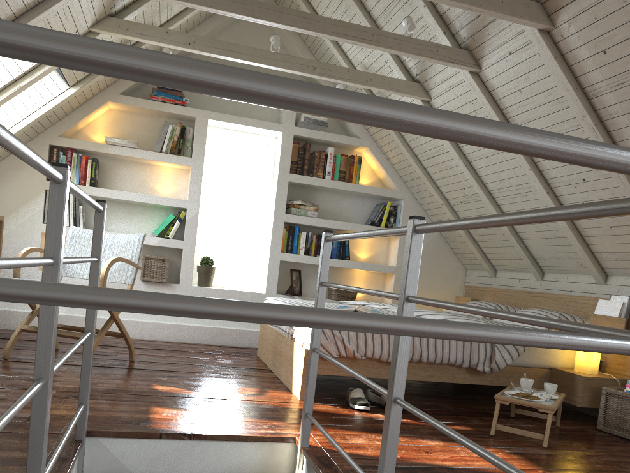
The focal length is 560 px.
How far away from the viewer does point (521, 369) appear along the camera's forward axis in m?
3.18

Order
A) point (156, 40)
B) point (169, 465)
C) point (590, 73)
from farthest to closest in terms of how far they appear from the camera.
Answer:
point (156, 40)
point (590, 73)
point (169, 465)

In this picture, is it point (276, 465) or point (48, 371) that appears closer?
point (48, 371)

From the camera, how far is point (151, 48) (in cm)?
429

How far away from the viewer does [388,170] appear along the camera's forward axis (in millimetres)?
4951

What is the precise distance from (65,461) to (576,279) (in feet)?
10.8

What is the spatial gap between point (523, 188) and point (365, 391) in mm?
1630

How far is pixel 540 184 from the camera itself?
3387mm

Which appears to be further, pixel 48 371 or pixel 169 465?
pixel 169 465

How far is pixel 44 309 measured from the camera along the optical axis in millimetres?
1140

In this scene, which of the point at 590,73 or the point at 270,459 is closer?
the point at 270,459

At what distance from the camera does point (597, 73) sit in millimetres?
2631

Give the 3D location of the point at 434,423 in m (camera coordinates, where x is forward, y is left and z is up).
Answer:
(1.13, -0.25, -0.39)

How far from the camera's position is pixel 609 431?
2848 mm

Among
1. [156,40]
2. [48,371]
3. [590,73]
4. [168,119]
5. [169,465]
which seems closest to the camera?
[48,371]

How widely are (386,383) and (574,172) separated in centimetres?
166

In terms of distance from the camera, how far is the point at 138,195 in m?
4.41

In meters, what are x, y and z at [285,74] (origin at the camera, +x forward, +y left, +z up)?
(4.95, 0.25, 1.36)

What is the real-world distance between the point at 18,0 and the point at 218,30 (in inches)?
91.6

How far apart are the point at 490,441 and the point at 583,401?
88 cm

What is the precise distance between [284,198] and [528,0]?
2503 millimetres

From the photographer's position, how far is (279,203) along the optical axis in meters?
4.69

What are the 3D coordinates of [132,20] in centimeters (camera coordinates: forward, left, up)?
(362, 111, 131)
